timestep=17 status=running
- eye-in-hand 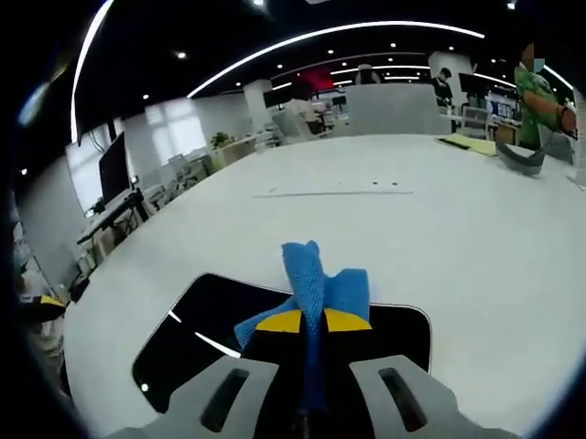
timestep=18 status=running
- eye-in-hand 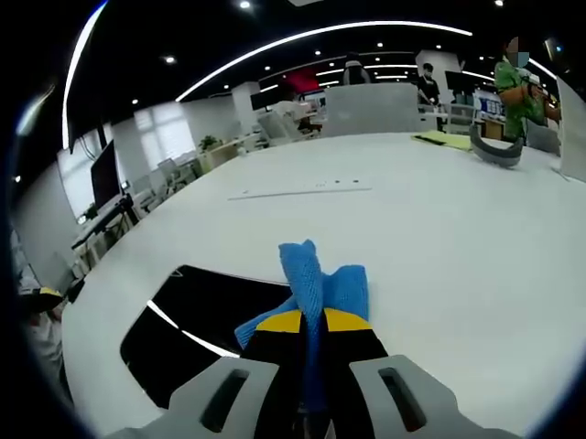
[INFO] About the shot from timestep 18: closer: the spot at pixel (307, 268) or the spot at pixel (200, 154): spot at pixel (307, 268)
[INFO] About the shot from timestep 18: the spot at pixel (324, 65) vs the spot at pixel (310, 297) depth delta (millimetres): 4266
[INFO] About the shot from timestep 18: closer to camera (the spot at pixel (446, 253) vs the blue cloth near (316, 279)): blue cloth near (316, 279)
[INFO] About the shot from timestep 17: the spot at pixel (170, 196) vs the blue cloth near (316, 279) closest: blue cloth near (316, 279)
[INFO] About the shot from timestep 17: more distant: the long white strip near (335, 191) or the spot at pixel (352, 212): long white strip near (335, 191)
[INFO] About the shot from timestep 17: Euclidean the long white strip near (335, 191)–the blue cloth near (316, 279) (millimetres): 215
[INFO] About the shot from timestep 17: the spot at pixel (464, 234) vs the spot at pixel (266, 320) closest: spot at pixel (266, 320)
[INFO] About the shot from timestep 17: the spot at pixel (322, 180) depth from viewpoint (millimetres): 367
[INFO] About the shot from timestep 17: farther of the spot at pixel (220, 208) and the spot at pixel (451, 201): spot at pixel (220, 208)
